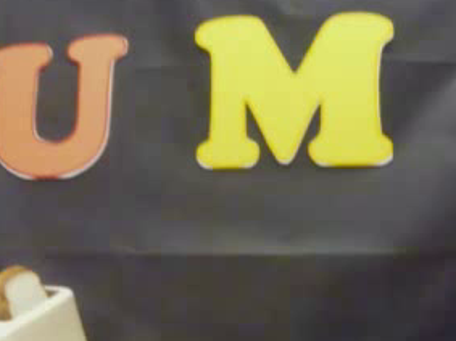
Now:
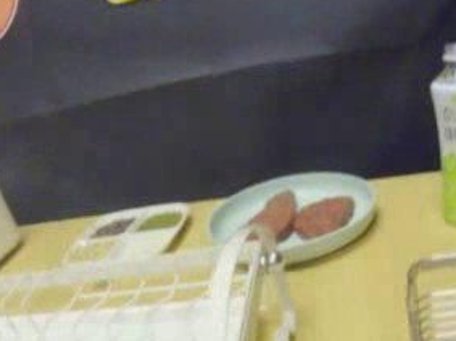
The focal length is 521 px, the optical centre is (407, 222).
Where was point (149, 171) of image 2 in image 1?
[216, 327]
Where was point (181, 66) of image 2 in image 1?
[257, 239]
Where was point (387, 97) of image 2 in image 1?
[429, 294]
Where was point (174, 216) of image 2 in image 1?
out of view
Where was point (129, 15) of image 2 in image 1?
[216, 180]
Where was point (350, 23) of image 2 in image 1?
[410, 225]
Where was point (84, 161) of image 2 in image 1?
[149, 303]
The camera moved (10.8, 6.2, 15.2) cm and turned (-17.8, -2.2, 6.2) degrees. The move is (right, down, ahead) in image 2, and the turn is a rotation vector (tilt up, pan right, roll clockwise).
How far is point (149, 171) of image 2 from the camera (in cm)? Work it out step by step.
Match in image 1: (216, 327)
Lens distortion: too large to triangulate
Depth ≈ 77.1 cm
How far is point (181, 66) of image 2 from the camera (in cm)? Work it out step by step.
Match in image 1: (257, 239)
Lens distortion: too large to triangulate
Depth ≈ 70.2 cm
